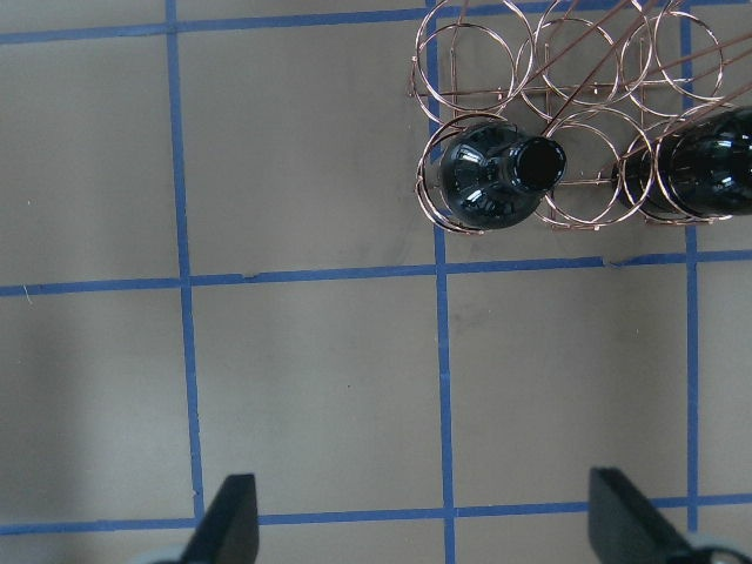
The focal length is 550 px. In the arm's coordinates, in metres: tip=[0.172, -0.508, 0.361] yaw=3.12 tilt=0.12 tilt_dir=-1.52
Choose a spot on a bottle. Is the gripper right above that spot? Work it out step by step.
Bottle: at (484, 155)
Going straight down, the gripper lands at: (395, 344)
Error right in the picture ≈ 0.054 m
Error up in the picture ≈ 0.135 m
Picture right, in the arm's axes = (cos(yaw), sin(yaw)) = (cos(3.12), sin(3.12)) = (-1.000, 0.022)
Picture up, in the arm's axes = (-sin(yaw), cos(yaw)) = (-0.022, -1.000)
Move = error right · picture right + error up · picture up = 0.054 · (-1.000, 0.022) + 0.135 · (-0.022, -1.000) = (-0.057, -0.134) m
New position = tip + move = (0.172, -0.508) + (-0.057, -0.134) = (0.115, -0.642) m
Distance to move = √((-0.057)² + (-0.134)²) = 0.146 m
Lined up (within 0.02 m)? 0.146 ≥ 0.02, so no
